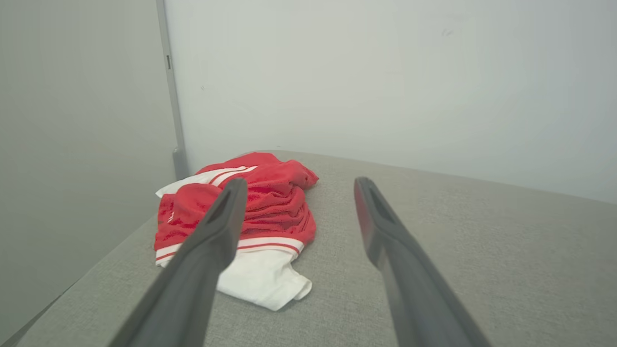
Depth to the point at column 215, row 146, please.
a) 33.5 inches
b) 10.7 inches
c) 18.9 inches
a

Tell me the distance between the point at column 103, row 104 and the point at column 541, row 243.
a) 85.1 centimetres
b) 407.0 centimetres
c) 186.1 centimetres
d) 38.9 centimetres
a

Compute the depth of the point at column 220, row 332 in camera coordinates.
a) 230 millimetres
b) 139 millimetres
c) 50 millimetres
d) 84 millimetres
a

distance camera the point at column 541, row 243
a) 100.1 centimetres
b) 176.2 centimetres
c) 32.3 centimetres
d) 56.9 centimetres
c

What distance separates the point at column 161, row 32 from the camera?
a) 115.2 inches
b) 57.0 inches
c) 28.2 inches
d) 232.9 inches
c

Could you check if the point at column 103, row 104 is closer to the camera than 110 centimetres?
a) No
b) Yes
b

